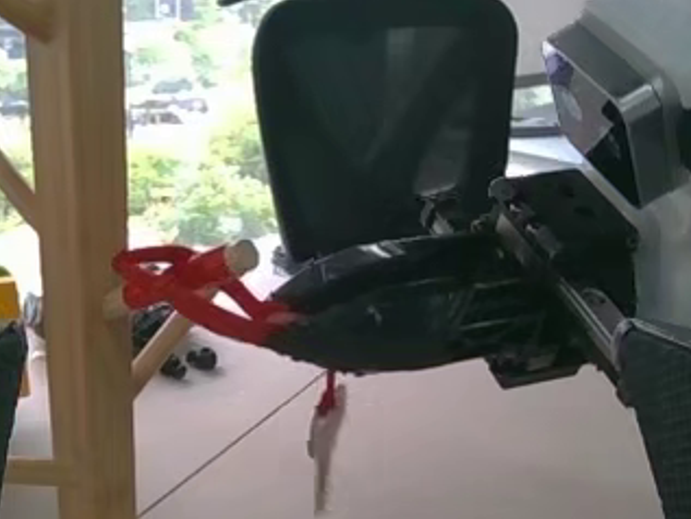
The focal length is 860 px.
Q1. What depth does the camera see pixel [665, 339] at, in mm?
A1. Close to 96mm.

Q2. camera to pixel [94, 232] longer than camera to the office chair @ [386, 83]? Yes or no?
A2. No.

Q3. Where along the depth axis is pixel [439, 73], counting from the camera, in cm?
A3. I'd say 110.1cm.

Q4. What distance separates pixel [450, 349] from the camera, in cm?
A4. Around 25.8cm.

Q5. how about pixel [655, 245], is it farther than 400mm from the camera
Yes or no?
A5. No.

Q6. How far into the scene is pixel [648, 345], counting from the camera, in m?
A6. 0.098m from the camera.

